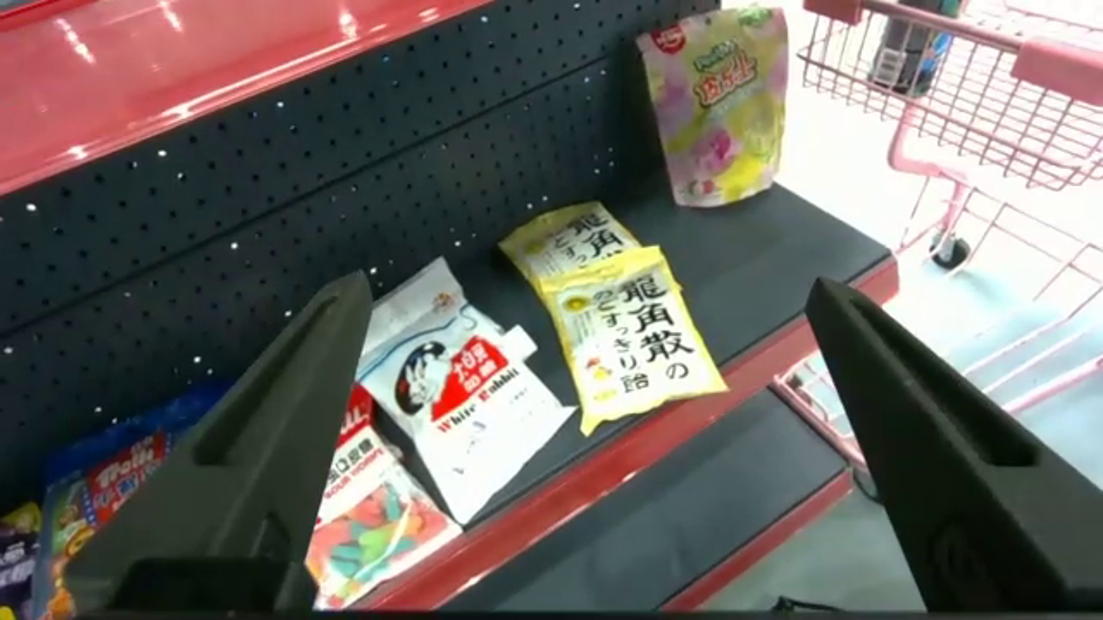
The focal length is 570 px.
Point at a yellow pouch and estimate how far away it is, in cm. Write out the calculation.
Pixel: (641, 364)
Opposite edges: (566, 356), (687, 316)
Size in the image = sqrt((687 - 566)**2 + (356 - 316)**2) = 127 px
Actual size ~ 12.2 cm
Depth = focal length * actual size / size in the image = 570 * 12.2 / 127 = 54.8 cm
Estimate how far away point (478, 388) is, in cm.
51.5
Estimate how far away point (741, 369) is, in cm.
53.9
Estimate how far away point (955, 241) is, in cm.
113.0
